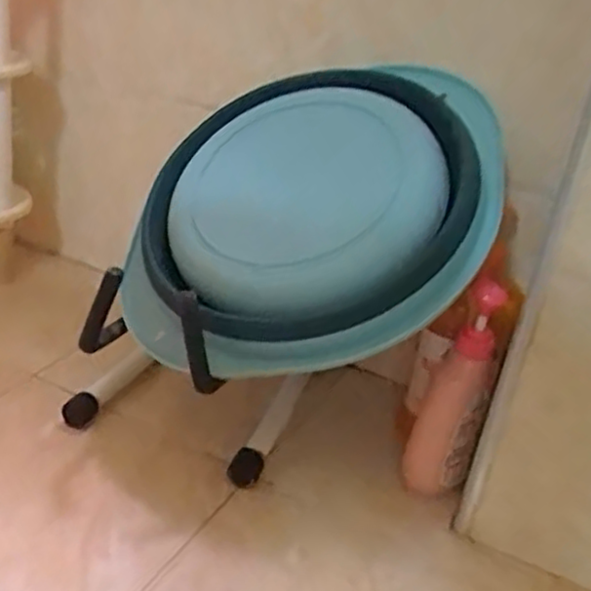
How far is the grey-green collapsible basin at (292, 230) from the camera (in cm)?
73.5
